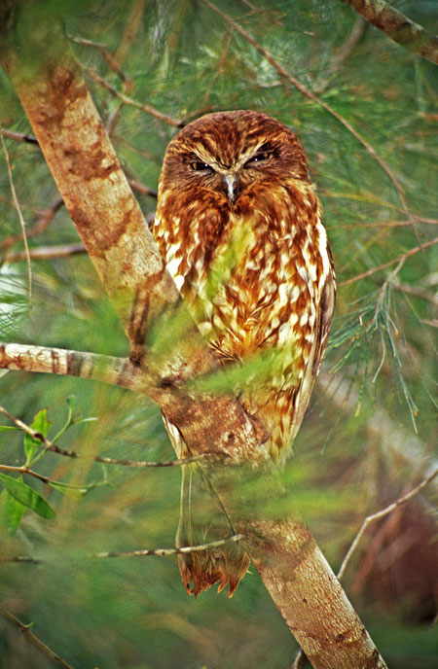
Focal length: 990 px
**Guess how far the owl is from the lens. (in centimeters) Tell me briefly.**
The camera is 56.3 cm from the owl.

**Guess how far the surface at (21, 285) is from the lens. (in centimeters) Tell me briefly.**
The camera is 38.1 cm from the surface at (21, 285).

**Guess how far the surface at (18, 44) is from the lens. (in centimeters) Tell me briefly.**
The camera is 33.1 cm from the surface at (18, 44).

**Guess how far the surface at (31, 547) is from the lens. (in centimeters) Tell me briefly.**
The camera is 35.0 cm from the surface at (31, 547).

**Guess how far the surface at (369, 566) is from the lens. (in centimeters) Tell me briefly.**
The camera is 70.2 cm from the surface at (369, 566).

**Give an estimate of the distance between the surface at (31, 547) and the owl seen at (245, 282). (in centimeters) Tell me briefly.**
Approximately 25.1 cm.

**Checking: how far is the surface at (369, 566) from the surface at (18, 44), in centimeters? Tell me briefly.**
About 48.6 cm, straight-line.

